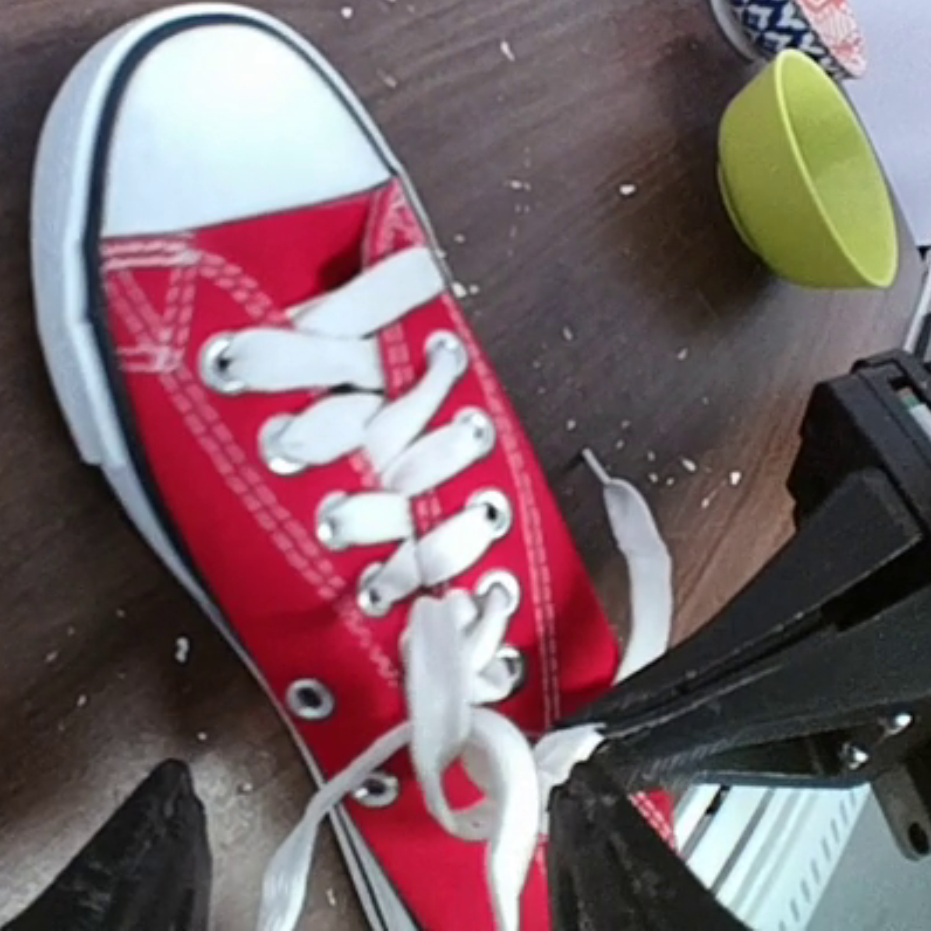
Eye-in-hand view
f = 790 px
After the wrist spins the camera 180 degrees about its viewing axis, where does the red sneaker appear, left or right? Return JSON.
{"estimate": "right"}
On a centred gripper, which side is a bumper pad against the green bowl at <805, 192> least needed, right or left? Return JSON.
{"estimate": "left"}
Left or right: which direction should I push the red sneaker to widen its gap from the photo's centre line? Return JSON.
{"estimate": "left"}
